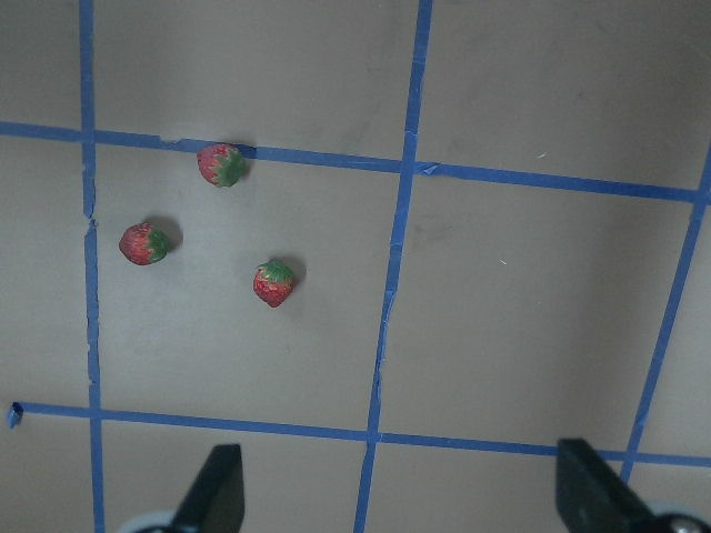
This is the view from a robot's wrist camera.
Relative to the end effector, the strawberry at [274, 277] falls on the left.
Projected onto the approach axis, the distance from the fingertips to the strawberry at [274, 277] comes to 234 mm.
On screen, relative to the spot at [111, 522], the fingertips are higher.
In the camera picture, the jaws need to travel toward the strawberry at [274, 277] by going up.
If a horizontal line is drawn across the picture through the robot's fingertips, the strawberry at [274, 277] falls above it.
